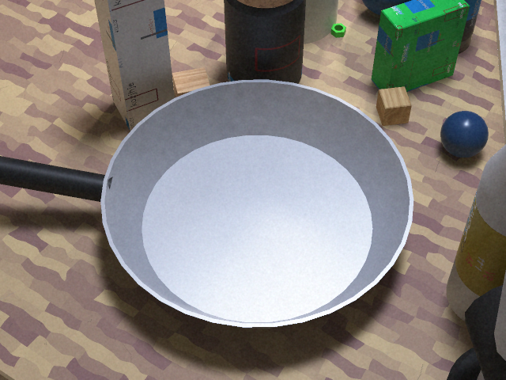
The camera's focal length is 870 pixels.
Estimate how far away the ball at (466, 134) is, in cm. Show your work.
True size: about 3.9 cm
Opposite edges: (440, 134), (488, 134)
Size in pixels = 488 - 440 = 48 px
Depth = focal length * true size / size in pixels = 870 * 3.9 / 48 = 70.7 cm
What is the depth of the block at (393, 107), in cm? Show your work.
True size: about 3.2 cm
Opposite edges: (391, 88), (396, 124)
Size in pixels = sqrt((396 - 391)^2 + (124 - 88)^2) = 36 px
Depth = focal length * true size / size in pixels = 870 * 3.2 / 36 = 77.3 cm
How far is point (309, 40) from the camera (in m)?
0.838
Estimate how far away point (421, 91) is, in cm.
80.0
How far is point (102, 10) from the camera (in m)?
0.687
